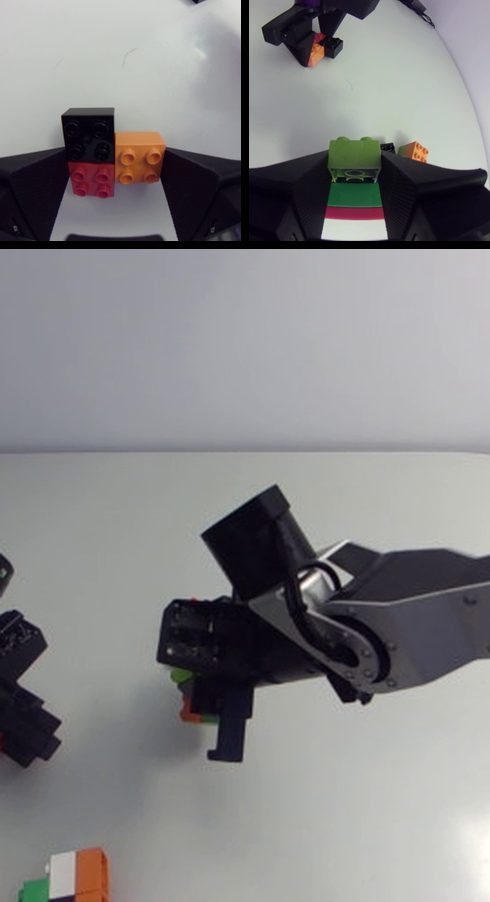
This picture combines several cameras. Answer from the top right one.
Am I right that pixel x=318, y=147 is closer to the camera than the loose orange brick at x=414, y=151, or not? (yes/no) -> yes
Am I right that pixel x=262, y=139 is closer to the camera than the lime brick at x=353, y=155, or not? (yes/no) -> no
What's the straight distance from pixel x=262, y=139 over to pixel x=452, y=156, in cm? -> 38.0 cm
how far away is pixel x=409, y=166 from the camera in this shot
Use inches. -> 2.5 in
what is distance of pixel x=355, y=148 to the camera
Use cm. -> 9.2 cm
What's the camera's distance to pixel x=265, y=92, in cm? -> 16.8 cm
